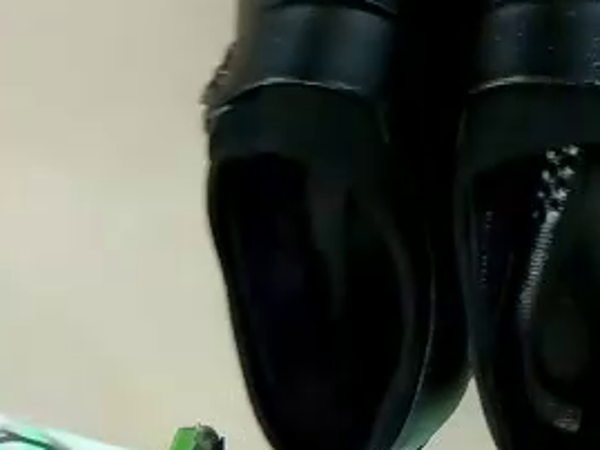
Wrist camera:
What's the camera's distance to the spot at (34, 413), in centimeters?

I'd say 44.6 cm.

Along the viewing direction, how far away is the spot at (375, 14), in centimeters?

Its depth is about 19.2 cm.

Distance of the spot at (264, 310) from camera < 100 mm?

no

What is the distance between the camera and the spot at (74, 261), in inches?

About 15.2 in.

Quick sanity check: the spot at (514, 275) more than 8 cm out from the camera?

yes

